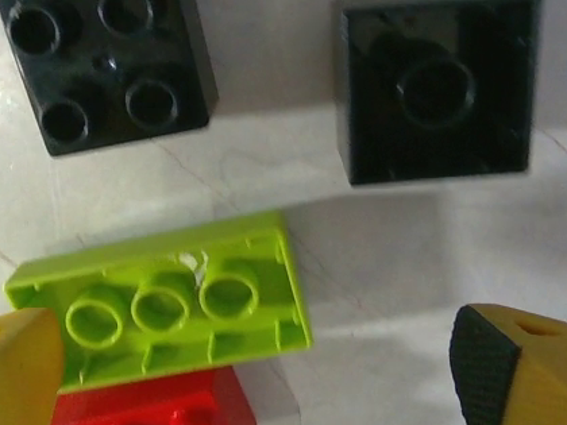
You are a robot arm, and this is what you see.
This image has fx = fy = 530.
Moving forward 4 centimetres, would the gripper's fingertips stop short of the green lego @ [199, 297]? (Y/N)
=> N
If I nudge the gripper to the left, will it move away from the red lego @ [191, 414]? (Y/N)
=> N
Considering only up and down in the image, which one takes the gripper toward the red lego @ [191, 414]?
=> Down
Holding the gripper in place, would the green lego @ [199, 297] need a rightward shift to come in line with it? (Y/N)
=> Y
vertically in the picture, does the red lego @ [191, 414] go down or up to reach the green lego @ [199, 297]?
=> Up
